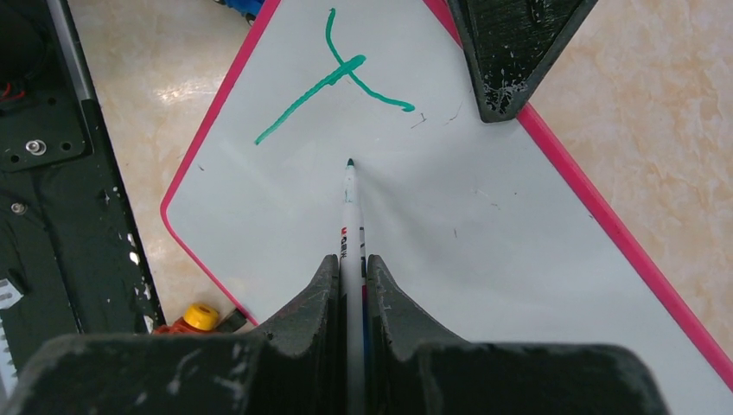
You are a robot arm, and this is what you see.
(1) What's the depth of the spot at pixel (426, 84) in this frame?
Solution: Close to 5.8 in.
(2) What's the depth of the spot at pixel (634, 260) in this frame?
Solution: Close to 5.7 in.
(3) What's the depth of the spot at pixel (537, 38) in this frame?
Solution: Close to 4.5 in.
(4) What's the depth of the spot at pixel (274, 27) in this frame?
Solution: Close to 6.6 in.
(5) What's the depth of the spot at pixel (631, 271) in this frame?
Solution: Close to 5.8 in.
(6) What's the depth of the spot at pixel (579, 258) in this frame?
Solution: Close to 6.1 in.
